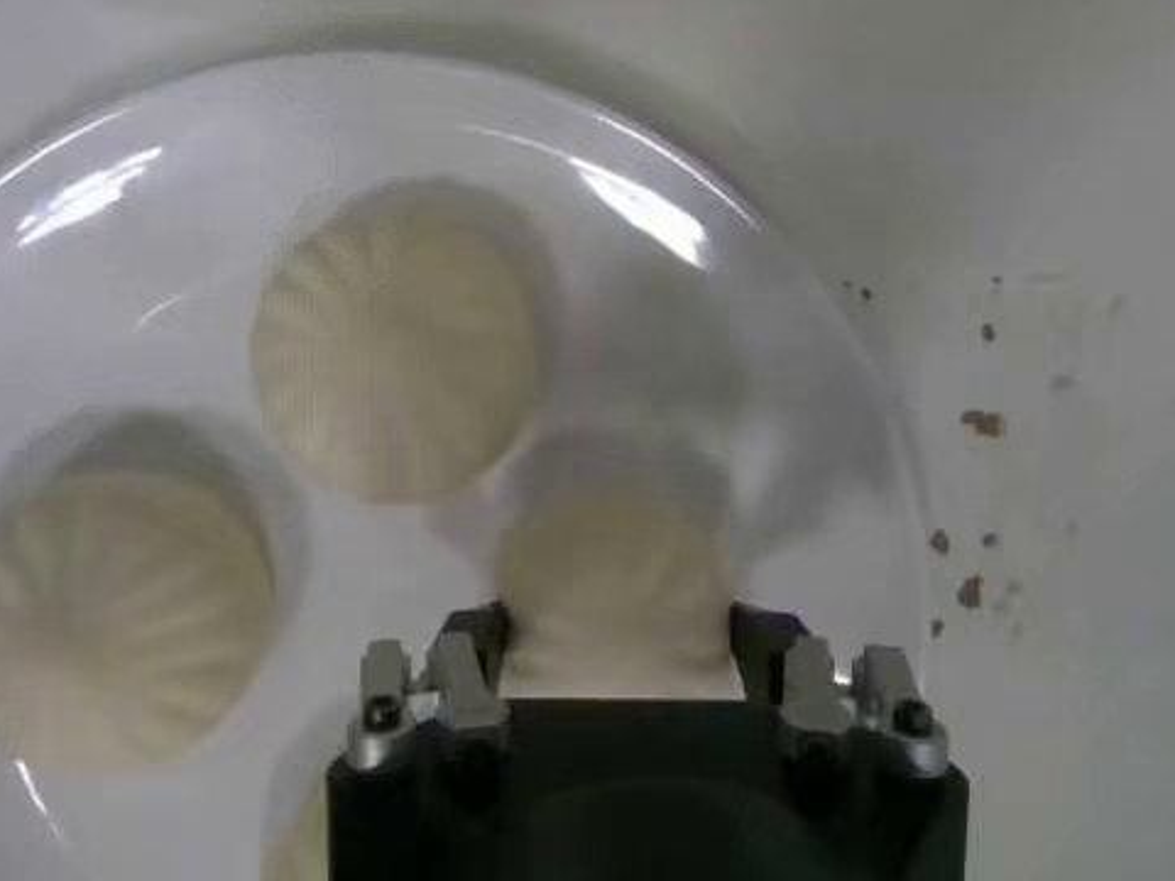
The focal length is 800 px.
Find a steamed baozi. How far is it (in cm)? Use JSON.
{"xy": [108, 603], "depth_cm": 21.0}
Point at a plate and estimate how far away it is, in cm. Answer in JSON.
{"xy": [42, 356], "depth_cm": 22.2}
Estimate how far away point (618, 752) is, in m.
0.148
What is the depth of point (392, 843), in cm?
12.8
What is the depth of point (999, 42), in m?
0.259
